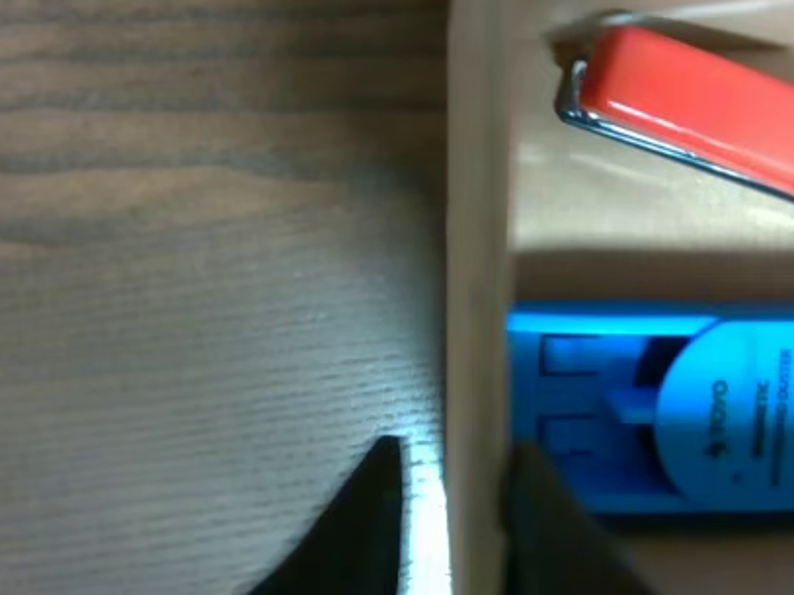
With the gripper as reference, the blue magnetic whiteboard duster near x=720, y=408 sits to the right.
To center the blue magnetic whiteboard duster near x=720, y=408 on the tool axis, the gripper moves 6.6 centimeters right and 3.0 centimeters down.
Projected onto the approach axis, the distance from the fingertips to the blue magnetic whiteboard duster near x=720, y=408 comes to 4.8 centimeters.
